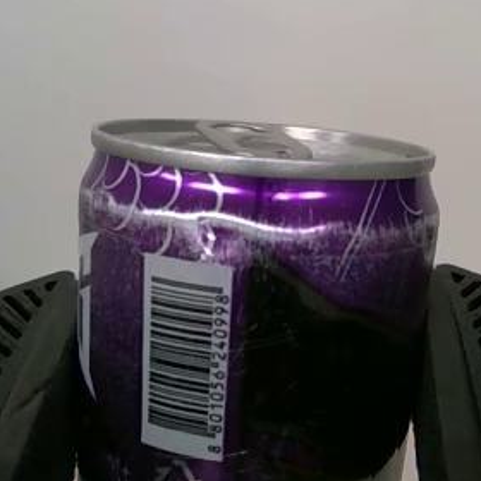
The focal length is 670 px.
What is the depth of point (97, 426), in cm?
10.0
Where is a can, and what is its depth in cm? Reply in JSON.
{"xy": [265, 395], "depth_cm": 9.0}
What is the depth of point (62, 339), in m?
0.102
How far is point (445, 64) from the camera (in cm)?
28.1
